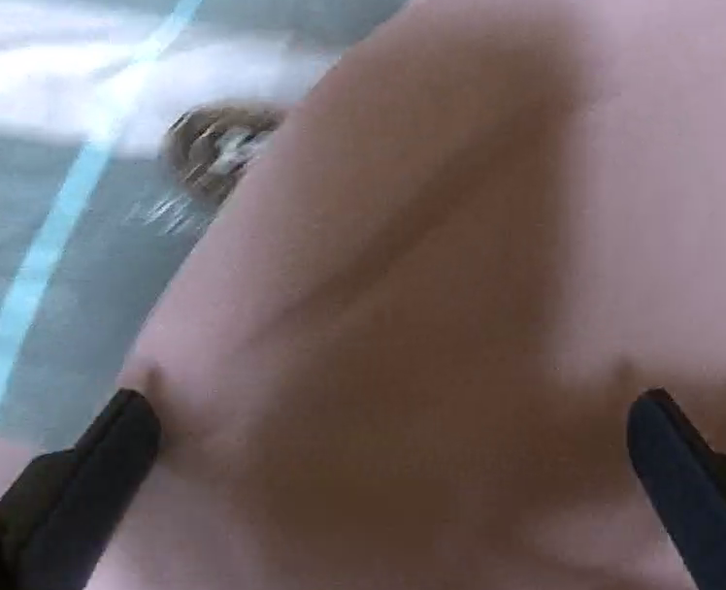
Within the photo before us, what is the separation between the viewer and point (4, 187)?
0.237 m

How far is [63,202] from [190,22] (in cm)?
17.0

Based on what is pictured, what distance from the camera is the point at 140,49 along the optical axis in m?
0.317

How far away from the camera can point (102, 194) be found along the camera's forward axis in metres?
0.251

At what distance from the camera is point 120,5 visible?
33.8cm

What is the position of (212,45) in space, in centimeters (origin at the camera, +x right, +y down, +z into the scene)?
(-9.5, -15.2, 33.7)

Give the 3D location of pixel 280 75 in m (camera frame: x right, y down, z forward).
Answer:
(-0.050, -0.130, 0.335)

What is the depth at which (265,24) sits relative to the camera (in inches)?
14.36

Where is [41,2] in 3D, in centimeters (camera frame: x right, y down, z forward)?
(-21.9, -18.8, 32.1)

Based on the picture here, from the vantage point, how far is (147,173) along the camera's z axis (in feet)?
0.872

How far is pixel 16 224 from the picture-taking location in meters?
0.229

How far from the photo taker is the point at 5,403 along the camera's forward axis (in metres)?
0.187

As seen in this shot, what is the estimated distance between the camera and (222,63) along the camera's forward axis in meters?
0.328
